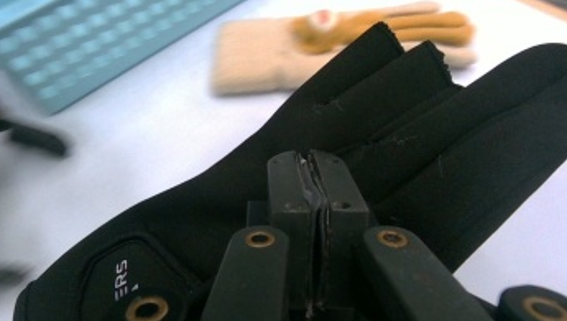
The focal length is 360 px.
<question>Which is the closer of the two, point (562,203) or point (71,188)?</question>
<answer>point (562,203)</answer>
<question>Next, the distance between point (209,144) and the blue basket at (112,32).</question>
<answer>11.8 cm</answer>
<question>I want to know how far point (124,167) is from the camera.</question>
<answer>25.3 cm</answer>
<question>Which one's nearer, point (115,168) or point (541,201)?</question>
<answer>point (541,201)</answer>
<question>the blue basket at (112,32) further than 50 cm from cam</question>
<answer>no</answer>
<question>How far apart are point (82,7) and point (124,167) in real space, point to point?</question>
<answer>11.5 cm</answer>
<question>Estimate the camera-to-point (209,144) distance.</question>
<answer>25.6 cm</answer>
